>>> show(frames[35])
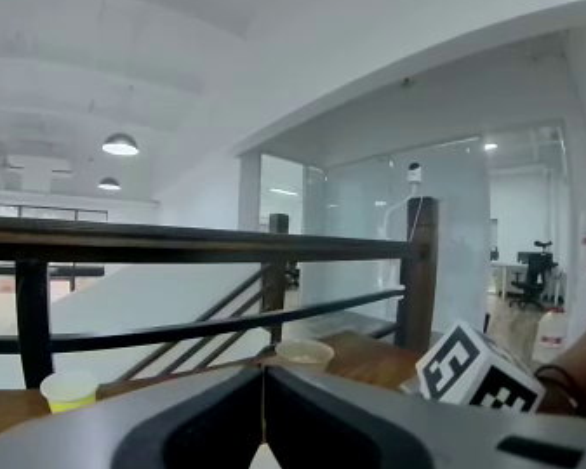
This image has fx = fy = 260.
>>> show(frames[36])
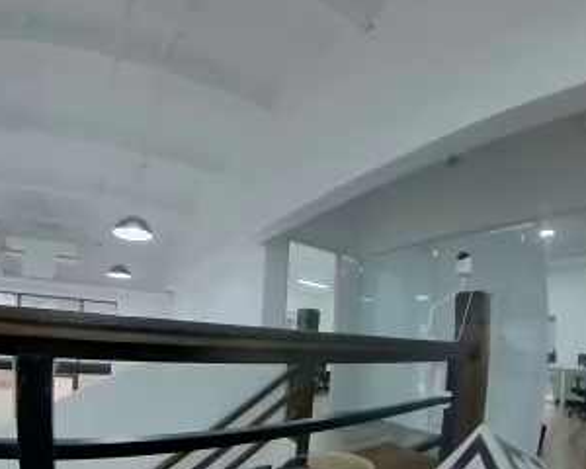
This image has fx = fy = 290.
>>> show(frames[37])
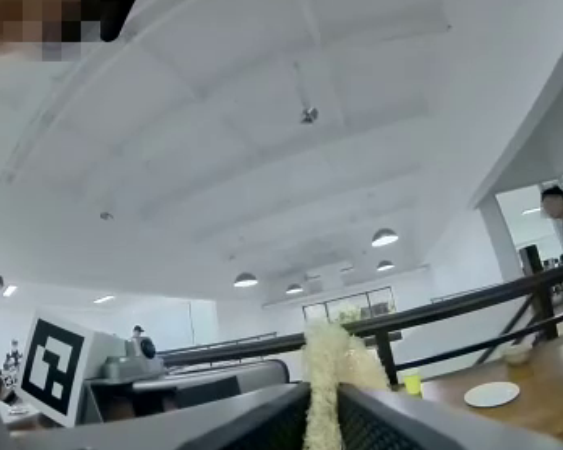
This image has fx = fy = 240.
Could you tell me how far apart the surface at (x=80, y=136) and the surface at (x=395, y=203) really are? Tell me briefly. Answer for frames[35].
I'd say 5.79 meters.
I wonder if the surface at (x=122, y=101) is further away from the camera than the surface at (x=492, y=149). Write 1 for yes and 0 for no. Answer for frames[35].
1
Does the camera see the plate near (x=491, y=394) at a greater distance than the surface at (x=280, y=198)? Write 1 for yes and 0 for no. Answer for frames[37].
0
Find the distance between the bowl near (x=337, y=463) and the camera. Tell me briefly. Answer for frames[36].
It's roughly 0.43 meters from the lens.
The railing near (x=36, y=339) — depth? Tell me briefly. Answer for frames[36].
Maybe 0.35 meters.
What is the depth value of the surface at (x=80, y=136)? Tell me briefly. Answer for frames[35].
Depth: 3.99 meters.
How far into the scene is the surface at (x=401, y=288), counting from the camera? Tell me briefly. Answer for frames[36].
I'd estimate 3.95 meters.
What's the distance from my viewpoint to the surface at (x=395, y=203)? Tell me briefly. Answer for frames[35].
The surface at (x=395, y=203) sits about 3.67 meters away.
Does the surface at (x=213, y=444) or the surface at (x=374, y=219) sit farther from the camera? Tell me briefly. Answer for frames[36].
the surface at (x=374, y=219)
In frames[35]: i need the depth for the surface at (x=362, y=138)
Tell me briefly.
I'd estimate 3.83 meters.
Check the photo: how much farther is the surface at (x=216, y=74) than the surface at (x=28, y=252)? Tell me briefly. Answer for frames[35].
3.20 meters.
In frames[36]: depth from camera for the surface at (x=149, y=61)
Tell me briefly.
2.85 meters.
